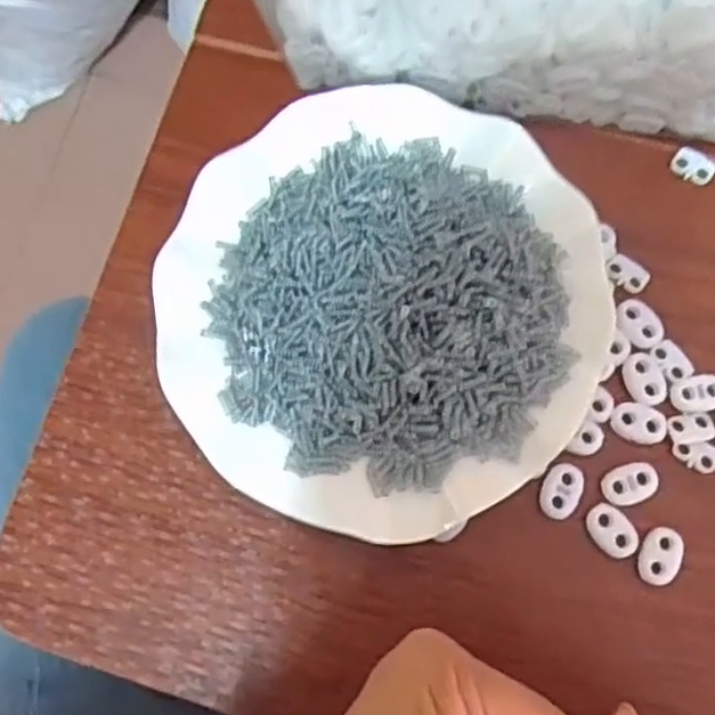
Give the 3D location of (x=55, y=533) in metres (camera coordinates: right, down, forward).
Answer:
(-0.133, 0.077, 0.329)

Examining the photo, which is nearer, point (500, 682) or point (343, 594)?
point (500, 682)

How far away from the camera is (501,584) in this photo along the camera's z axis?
306 mm

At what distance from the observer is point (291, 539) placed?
12.51 inches

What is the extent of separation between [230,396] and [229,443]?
20 mm

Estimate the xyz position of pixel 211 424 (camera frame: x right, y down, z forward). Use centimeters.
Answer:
(-6.0, 2.8, 30.9)

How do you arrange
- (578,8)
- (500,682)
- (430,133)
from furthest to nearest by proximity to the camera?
(430,133)
(578,8)
(500,682)

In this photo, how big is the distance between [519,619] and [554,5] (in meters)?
0.246

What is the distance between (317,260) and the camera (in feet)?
1.036

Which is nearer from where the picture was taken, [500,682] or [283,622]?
[500,682]

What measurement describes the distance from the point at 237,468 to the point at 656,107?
0.766 feet

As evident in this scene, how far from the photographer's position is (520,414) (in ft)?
0.987

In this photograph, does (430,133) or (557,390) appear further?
(430,133)

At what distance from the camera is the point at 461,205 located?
0.312 meters

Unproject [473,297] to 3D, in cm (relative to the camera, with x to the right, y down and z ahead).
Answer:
(4.8, -2.5, 30.9)

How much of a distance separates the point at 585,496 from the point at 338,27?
0.720ft

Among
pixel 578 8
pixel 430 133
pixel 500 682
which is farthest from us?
pixel 430 133

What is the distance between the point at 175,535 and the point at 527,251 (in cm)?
19.3

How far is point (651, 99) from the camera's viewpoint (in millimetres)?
317

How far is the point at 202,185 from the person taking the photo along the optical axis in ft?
1.073

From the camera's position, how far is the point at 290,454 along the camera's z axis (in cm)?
30.6

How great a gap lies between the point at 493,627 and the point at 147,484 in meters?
0.159

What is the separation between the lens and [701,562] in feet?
0.991
